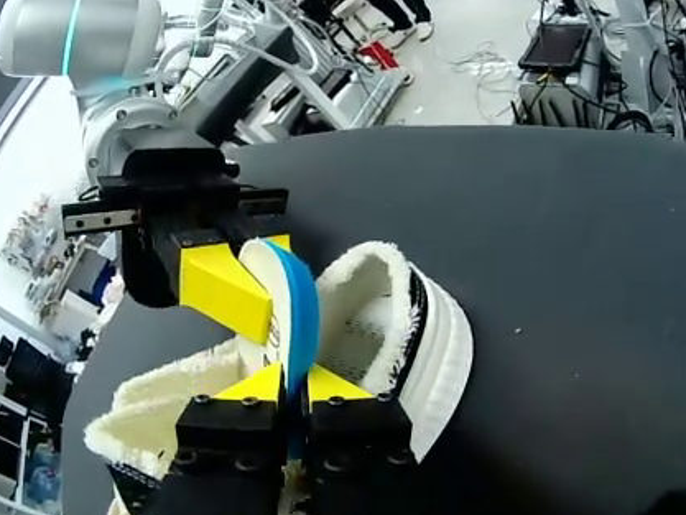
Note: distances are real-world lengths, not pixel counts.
Could you work out the distance between point 397,23 and point 584,150? Reply in plain English.
Answer:
The actual distance between point 397,23 and point 584,150 is close to 262.9 cm.
State how much farther from the camera point 397,23 is than point 538,371. Reply in plain English.
Answer:
Compared with point 538,371, point 397,23 is farther from the lens by 203.5 cm.
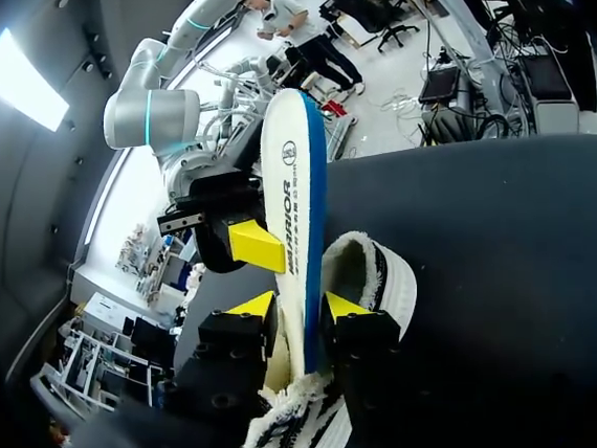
Could you work out the distance between point 291,173 and point 147,243? Reply in plain English.
Answer:
The actual distance between point 291,173 and point 147,243 is close to 504.5 cm.
State how much farther from the camera point 147,243 is than point 291,173. Reply in plain English.
Answer:
Compared with point 291,173, point 147,243 is farther from the lens by 383.9 cm.
